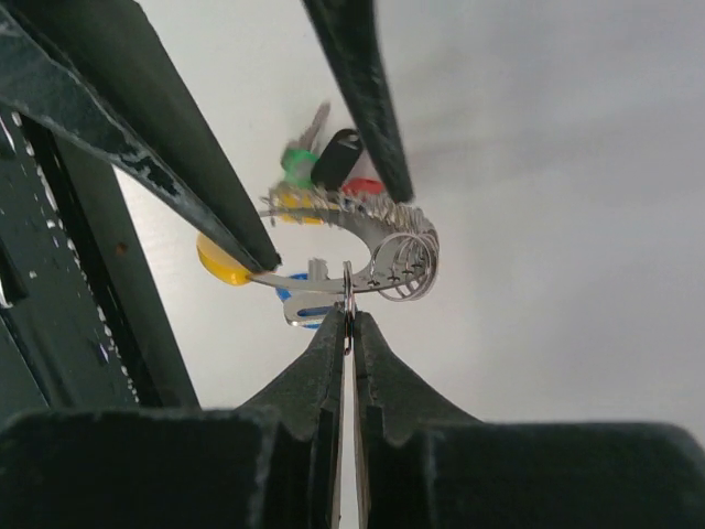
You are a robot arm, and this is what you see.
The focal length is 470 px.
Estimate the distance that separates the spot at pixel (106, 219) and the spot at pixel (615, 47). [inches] about 14.4 in
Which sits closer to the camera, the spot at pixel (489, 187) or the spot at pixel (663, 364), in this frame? the spot at pixel (489, 187)
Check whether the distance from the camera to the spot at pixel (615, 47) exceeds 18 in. no
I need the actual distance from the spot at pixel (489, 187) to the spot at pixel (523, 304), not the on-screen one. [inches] about 4.2 in
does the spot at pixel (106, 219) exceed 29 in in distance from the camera no
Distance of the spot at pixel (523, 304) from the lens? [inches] about 15.2 in
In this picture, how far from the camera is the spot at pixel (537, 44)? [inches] about 12.3 in
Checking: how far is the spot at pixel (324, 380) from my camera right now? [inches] about 3.5 in
